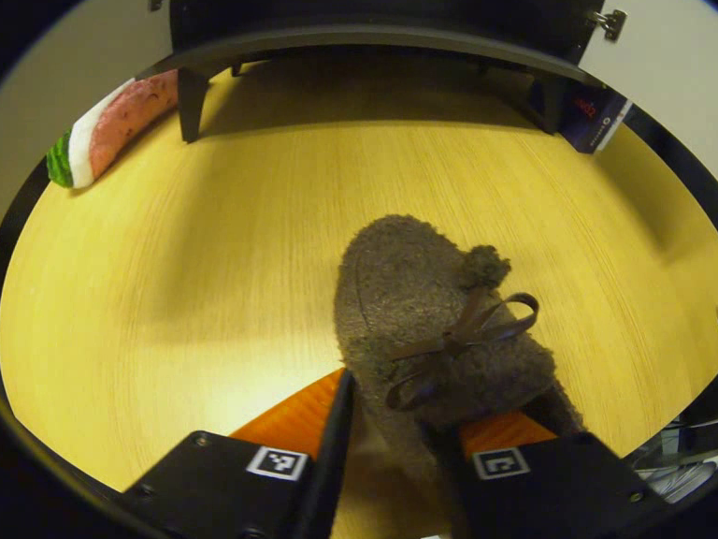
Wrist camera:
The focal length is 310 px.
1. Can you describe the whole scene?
A gripper with orange and black fingers is at a fuzzy brown item, which looks like a slipper, on a pale yellow wood-grain surface. A soft-looking item in green, white and pinkish red lies at the upper left, and a dark blue box is at the upper right. A dark piece of furniture or stand on legs runs across the back.
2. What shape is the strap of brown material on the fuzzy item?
A looped bow
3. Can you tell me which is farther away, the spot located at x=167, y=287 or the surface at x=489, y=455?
The spot located at x=167, y=287
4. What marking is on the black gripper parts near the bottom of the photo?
They carry square black-and-white markers that look like printed tags.
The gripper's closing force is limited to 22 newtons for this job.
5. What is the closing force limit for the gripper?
The gripper's closing force is limited to 22 newtons.
